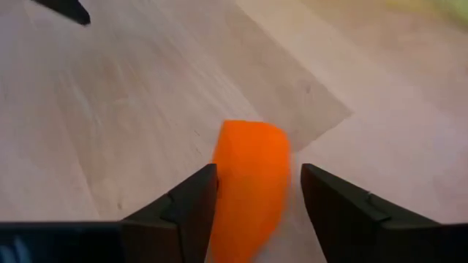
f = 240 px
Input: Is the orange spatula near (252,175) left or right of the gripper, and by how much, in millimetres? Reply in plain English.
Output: Looks like 2 millimeters left.
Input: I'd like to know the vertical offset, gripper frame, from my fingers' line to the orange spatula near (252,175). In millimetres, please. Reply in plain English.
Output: Should be 4 millimeters down.
